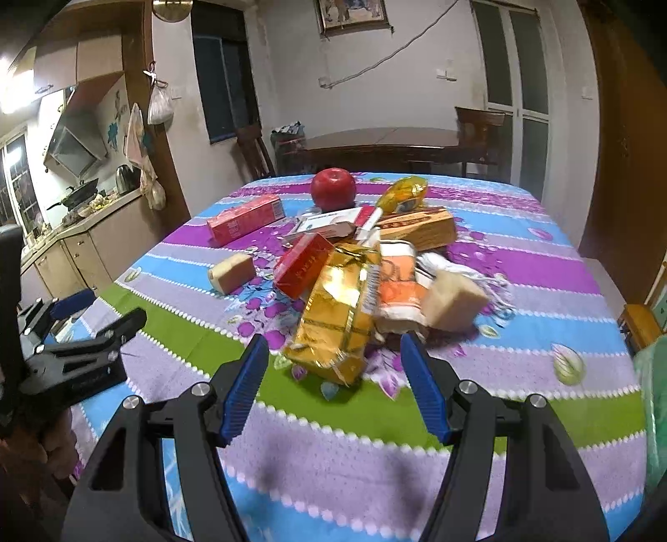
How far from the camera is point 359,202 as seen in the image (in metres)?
0.447

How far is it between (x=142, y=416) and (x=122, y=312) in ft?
1.087

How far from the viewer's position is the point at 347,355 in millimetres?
160

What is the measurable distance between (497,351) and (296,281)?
0.585 feet

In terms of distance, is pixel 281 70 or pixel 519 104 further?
pixel 281 70

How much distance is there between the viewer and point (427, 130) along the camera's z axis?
145.8 cm

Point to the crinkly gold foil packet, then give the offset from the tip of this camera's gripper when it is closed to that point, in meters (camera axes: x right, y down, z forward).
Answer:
(334,317), offset (-0.003, -0.009, 0.044)

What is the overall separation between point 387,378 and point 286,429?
8.2 cm

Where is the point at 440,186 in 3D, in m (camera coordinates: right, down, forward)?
(0.219, -0.190, 0.485)

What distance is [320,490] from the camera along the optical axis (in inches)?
4.50

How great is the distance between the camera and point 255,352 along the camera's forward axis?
0.332ft

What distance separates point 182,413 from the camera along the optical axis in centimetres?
6.1

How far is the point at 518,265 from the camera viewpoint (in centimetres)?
25.5

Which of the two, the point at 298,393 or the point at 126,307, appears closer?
the point at 298,393

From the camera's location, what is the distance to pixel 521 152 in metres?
1.542

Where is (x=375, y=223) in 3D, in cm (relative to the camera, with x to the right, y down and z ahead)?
(4.2, -5.7, 27.0)

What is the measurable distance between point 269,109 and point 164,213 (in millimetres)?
1370

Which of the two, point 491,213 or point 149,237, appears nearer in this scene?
point 491,213
